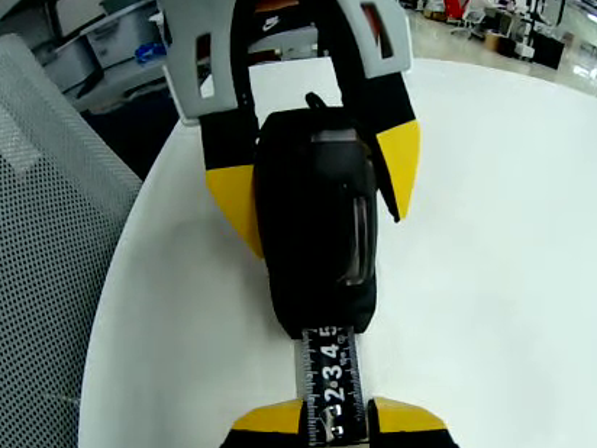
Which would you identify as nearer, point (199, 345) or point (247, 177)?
point (247, 177)

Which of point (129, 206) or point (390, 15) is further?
point (129, 206)

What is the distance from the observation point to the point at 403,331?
0.138 meters

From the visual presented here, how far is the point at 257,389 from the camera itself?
12.7 cm

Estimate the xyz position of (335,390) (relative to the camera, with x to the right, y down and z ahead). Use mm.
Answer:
(14, 67, 111)

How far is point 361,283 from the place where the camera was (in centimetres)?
11.5

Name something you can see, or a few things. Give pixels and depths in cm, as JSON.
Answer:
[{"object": "blade", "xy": [329, 384], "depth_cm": 11.2}, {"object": "tape measure", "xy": [319, 225], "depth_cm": 10.6}]

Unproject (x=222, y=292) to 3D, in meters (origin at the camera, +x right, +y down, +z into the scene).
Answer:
(-0.043, 0.037, 0.166)

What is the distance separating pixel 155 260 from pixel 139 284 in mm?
20

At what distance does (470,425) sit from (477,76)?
0.479 meters

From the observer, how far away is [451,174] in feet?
0.707

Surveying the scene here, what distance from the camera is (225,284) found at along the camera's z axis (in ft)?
0.554

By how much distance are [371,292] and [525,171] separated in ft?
0.687

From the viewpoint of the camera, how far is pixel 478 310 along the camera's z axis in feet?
0.453

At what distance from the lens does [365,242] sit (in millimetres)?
106

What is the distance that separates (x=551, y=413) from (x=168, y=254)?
0.801 feet

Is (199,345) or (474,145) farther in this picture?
(474,145)

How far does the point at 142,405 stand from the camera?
12.3 centimetres
